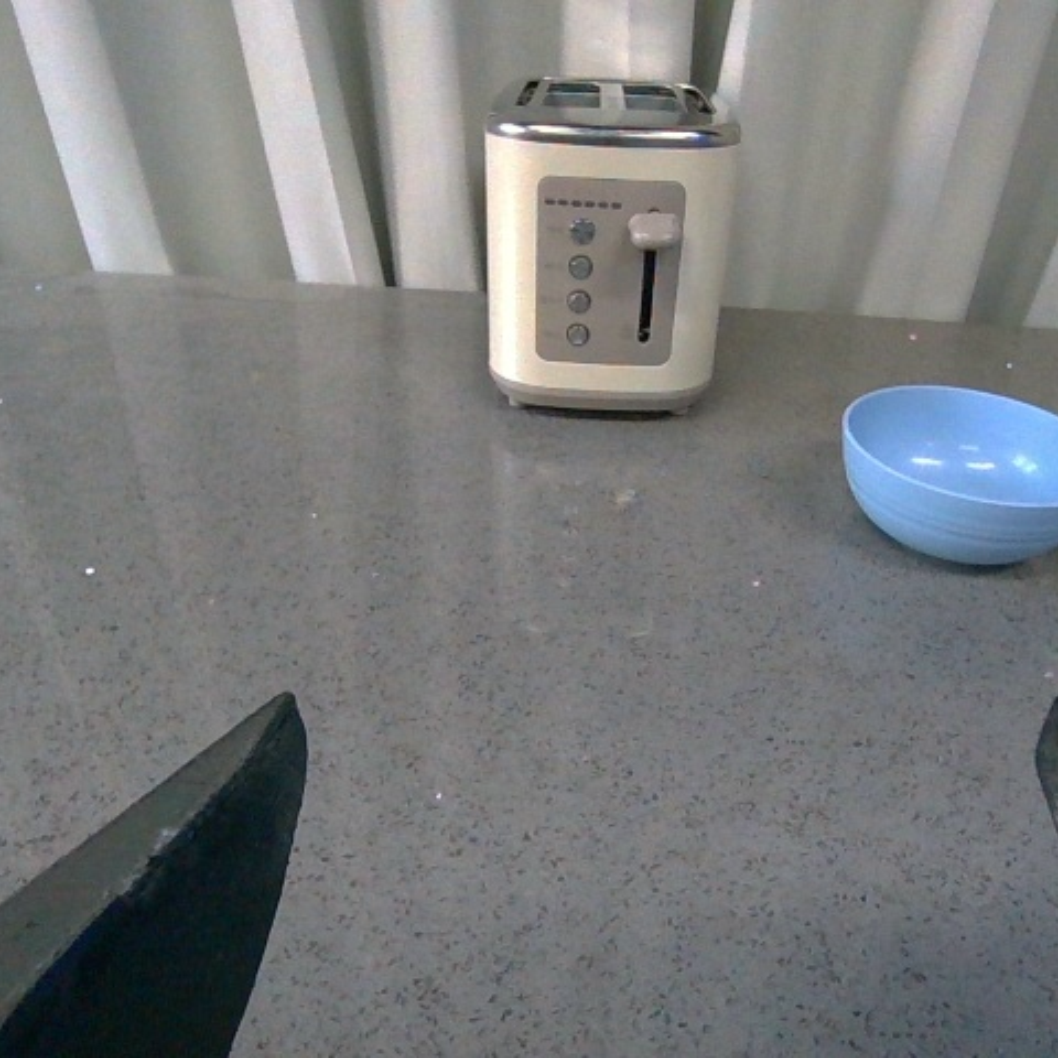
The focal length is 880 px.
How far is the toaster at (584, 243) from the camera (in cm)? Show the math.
Actual size ~ 14.1 cm
Endpoints: (488, 240), (726, 248)
Apparent size = sqrt((726 - 488)**2 + (248 - 240)**2) = 238 px
Distance from the camera = focal length * actual size / apparent size = 880 * 14.1 / 238 = 52.1 cm
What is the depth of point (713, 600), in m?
0.42
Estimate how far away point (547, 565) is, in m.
0.44
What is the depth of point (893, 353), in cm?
70.6
